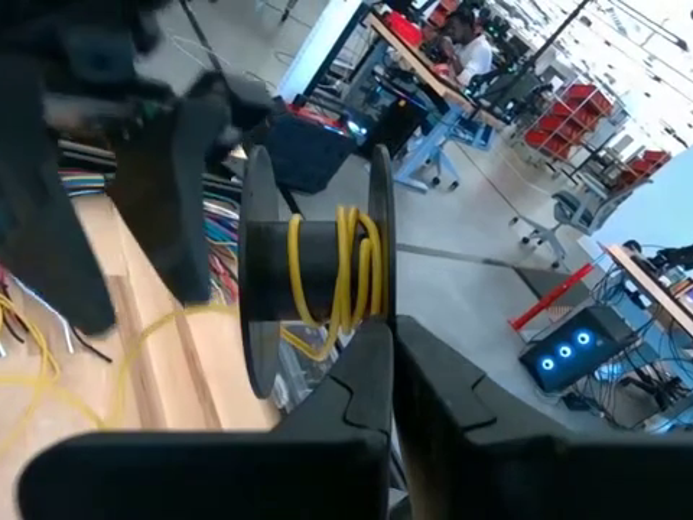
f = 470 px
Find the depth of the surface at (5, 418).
Approx. 11.7 in
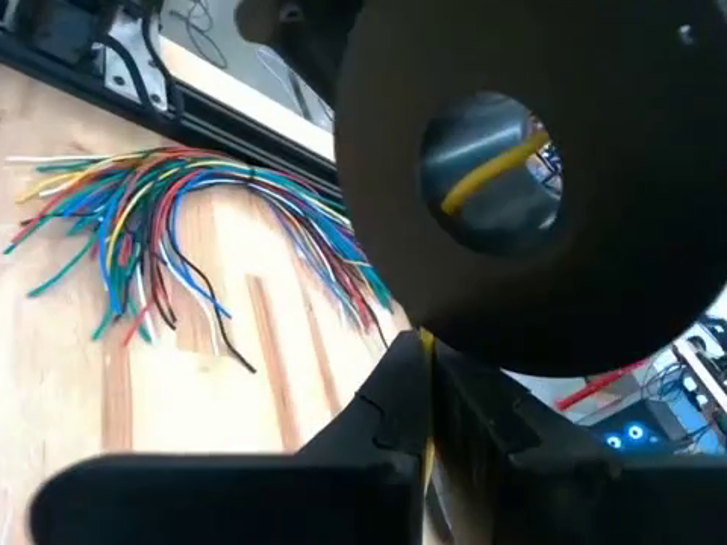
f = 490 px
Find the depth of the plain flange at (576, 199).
Approx. 2.8 in
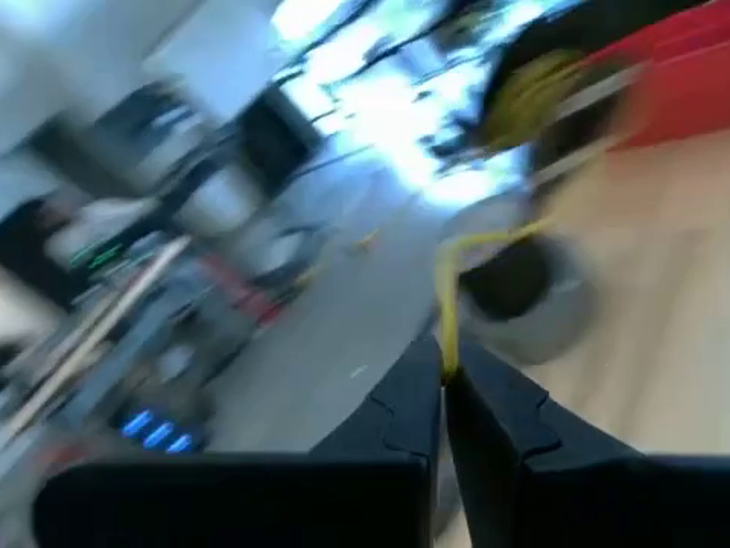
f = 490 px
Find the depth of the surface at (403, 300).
Approx. 91.4 in
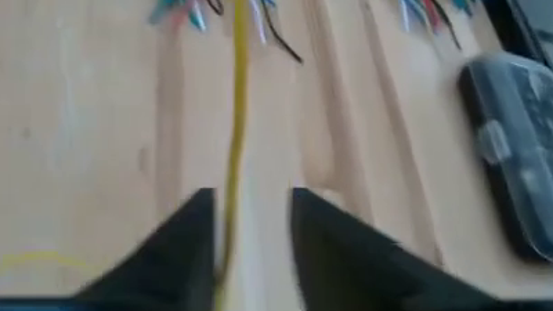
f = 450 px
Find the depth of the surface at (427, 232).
Approx. 11.4 in
